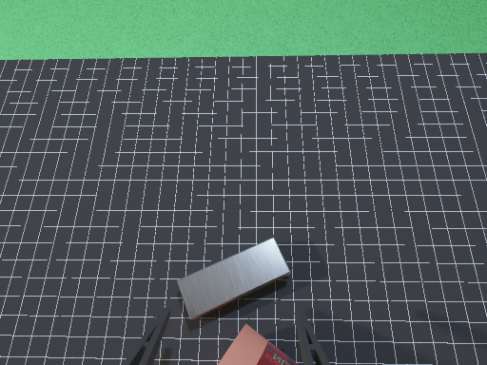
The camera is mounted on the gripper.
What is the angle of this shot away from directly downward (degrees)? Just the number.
23

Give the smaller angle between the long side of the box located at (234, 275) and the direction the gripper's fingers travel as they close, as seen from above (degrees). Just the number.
25

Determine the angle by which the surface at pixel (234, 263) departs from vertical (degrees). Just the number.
90

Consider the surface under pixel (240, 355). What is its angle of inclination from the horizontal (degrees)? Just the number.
39

